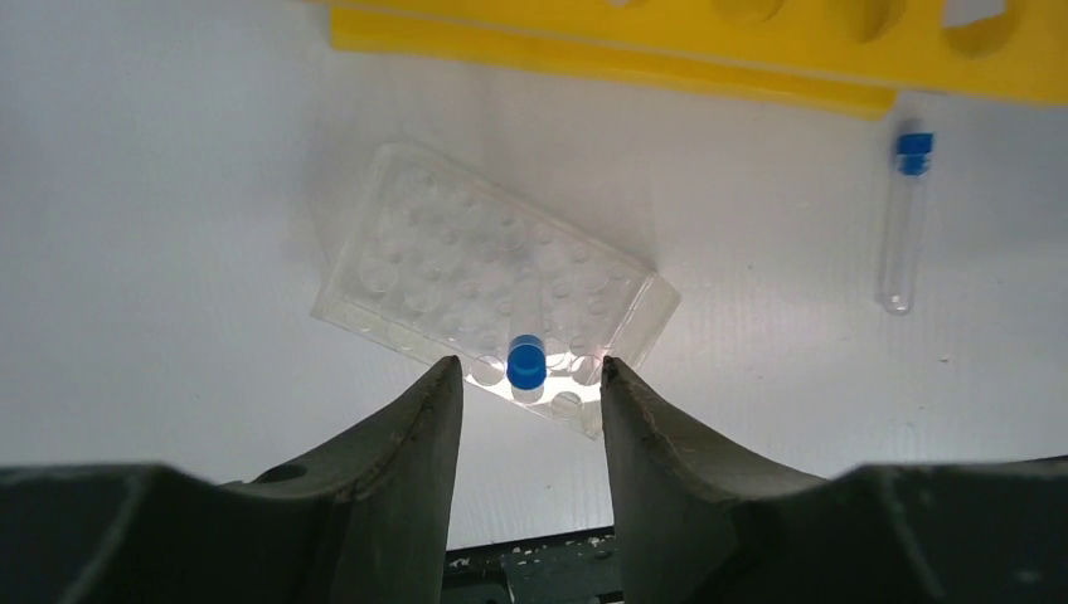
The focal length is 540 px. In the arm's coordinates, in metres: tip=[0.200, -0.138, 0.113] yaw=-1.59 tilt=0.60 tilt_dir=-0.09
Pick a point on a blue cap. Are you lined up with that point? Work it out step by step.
Blue cap: at (913, 144)
Where the gripper would land, going straight down: (528, 336)
Error right in the picture ≈ 0.171 m
Error up in the picture ≈ 0.060 m
Picture right, in the arm's axes = (cos(yaw), sin(yaw)) = (cos(-1.59), sin(-1.59)) = (-0.019, -1.000)
Picture up, in the arm's axes = (-sin(yaw), cos(yaw)) = (1.000, -0.019)
Move = error right * picture right + error up * picture up = 0.171 * (-0.019, -1.000) + 0.060 * (1.000, -0.019) = (0.057, -0.172) m
Target = tip + move = (0.200, -0.138) + (0.057, -0.172) = (0.257, -0.310) m
Length of the move = sqrt(0.057^2 + (-0.172)^2) = 0.181 m
Lined up (within 0.02 m)? 0.181 >= 0.02, so no
